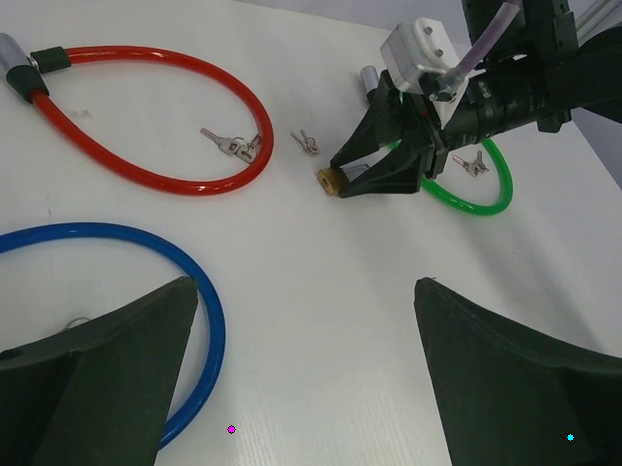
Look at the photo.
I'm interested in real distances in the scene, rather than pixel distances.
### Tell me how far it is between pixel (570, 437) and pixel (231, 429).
247 mm

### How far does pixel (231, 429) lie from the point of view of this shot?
264 mm

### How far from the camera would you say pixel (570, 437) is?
62 mm

